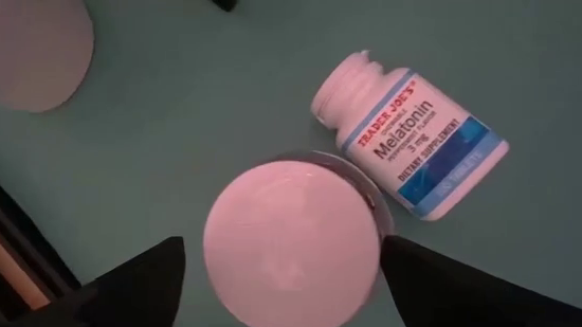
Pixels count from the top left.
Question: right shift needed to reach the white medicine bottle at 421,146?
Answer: Yes.

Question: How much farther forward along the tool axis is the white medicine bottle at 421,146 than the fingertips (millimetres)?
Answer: 66 mm.

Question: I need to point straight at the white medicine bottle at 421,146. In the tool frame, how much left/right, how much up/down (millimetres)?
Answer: 71 mm to the right, 21 mm up.

